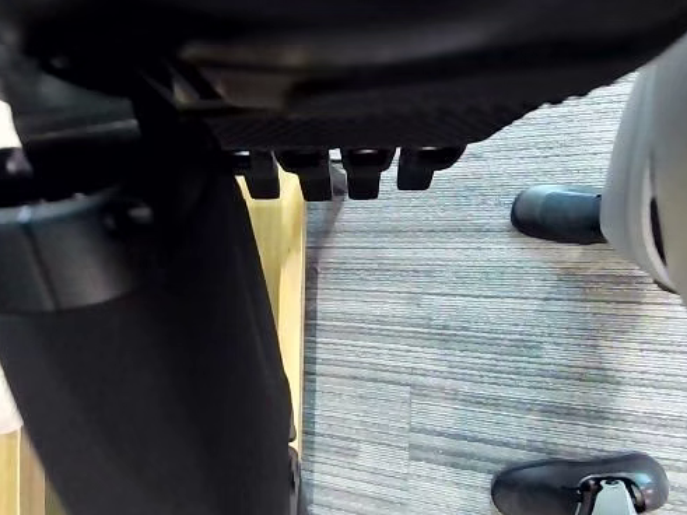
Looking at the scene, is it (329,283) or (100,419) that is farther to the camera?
(329,283)

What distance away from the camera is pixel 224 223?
0.059 meters

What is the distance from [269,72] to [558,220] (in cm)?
53.6

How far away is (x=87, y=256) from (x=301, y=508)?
3.21 inches

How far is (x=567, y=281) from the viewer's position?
0.535 metres

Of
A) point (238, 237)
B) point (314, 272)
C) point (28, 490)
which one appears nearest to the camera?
point (238, 237)

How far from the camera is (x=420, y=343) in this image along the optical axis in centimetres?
58.3

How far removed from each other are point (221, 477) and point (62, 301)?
0.121 ft

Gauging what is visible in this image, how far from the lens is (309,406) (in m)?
0.623

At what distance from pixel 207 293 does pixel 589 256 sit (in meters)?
0.570

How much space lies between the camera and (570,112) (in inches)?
21.11

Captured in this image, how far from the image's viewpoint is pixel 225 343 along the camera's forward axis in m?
0.059

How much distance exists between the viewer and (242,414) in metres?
0.065

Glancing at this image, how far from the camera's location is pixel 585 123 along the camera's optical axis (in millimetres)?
531

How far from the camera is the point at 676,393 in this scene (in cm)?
50.1

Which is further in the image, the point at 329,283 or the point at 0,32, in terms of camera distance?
the point at 329,283

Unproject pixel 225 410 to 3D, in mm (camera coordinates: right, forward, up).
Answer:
(-17, 61, -22)

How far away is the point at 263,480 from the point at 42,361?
1.66 inches

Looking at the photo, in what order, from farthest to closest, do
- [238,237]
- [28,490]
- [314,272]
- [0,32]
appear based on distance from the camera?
[314,272] → [28,490] → [238,237] → [0,32]

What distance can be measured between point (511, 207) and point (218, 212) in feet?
1.815

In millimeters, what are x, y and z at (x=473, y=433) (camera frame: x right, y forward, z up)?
(170, 561, -229)

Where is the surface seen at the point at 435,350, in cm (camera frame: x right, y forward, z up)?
(12.5, 57.7, -12.6)

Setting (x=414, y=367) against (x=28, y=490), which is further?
(x=414, y=367)
